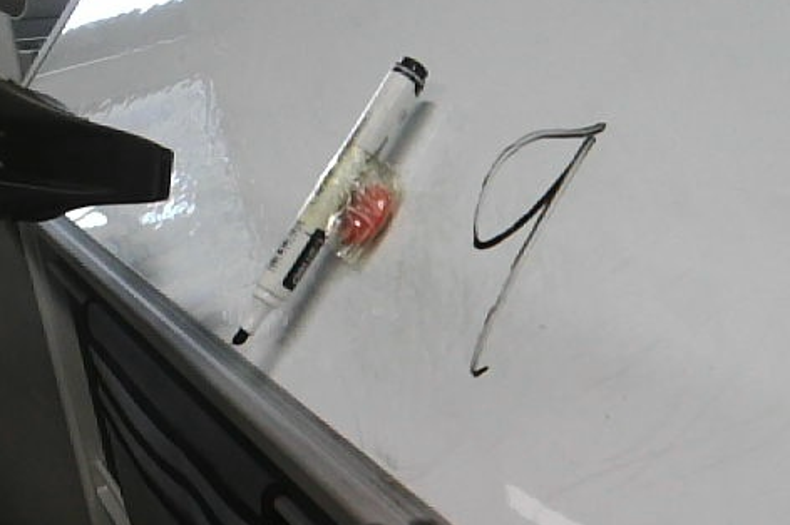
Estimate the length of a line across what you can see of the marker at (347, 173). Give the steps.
Real size ≈ 14.1 cm
Edge pixels: (239, 343), (420, 61)
Size in pixels = √((420 − 239)² + (343 − 61)²) = 335 px
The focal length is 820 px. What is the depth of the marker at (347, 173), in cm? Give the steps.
Distance from the camera = focal length × real size ÷ size in pixels = 820 × 14.1 ÷ 335 = 34.5 cm
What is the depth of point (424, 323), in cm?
29.9
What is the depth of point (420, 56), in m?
0.364
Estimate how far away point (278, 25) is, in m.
0.464
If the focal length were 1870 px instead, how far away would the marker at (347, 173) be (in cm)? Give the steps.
Distance from the camera = focal length × real size ÷ size in pixels = 1870 × 14.1 ÷ 335 = 78.7 cm
